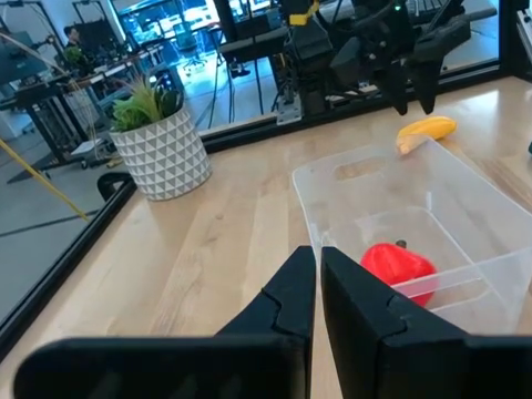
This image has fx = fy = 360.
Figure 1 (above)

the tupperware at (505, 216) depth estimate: 23 cm
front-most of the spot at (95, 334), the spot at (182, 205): The spot at (95, 334)
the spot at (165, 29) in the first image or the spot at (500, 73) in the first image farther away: The spot at (165, 29) in the first image
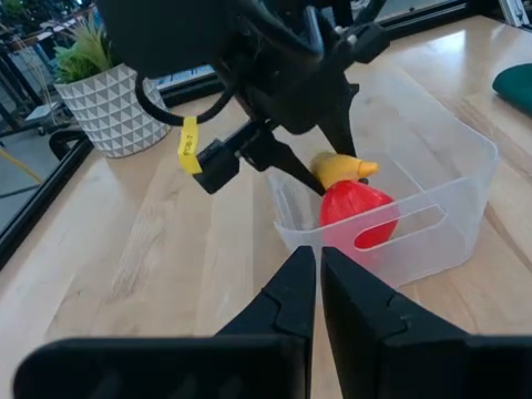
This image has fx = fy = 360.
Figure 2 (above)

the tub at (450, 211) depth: 20 cm
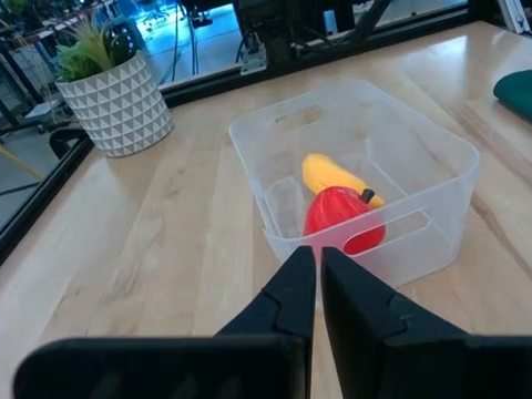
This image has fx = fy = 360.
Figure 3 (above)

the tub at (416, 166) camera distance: 29 cm
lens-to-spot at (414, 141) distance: 28 cm
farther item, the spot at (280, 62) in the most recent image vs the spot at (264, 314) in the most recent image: The spot at (280, 62) in the most recent image
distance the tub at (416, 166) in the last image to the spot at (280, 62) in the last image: 44 cm
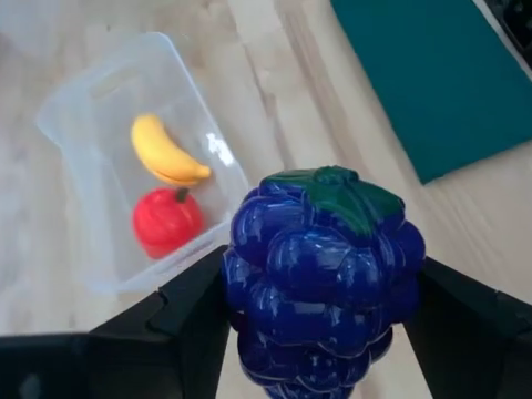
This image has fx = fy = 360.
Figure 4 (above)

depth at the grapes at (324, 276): 7 cm
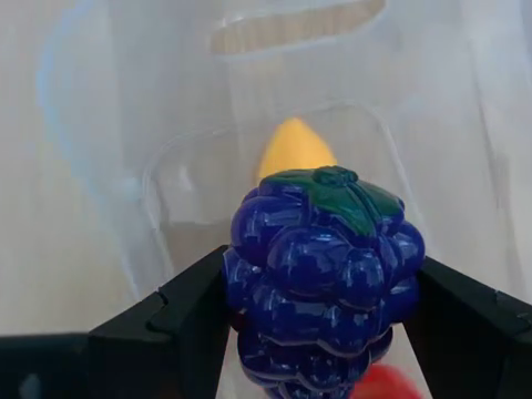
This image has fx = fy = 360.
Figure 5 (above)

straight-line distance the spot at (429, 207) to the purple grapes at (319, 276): 12 cm
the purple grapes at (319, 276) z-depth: 7 cm
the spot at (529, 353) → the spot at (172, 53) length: 15 cm
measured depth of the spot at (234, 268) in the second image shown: 30 cm
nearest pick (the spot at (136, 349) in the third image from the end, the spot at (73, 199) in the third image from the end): The spot at (136, 349) in the third image from the end
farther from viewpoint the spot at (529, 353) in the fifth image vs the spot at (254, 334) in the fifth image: The spot at (254, 334) in the fifth image
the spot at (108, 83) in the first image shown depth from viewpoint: 374 cm
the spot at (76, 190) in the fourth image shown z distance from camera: 39 cm
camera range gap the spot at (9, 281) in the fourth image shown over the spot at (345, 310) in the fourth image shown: 30 cm
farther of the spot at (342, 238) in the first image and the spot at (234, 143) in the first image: The spot at (234, 143) in the first image
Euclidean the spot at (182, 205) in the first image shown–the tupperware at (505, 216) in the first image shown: 43 cm
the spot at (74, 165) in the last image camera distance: 14 cm
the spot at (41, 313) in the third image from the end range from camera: 33 cm
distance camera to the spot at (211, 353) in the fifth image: 8 cm
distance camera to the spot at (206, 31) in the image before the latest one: 40 cm
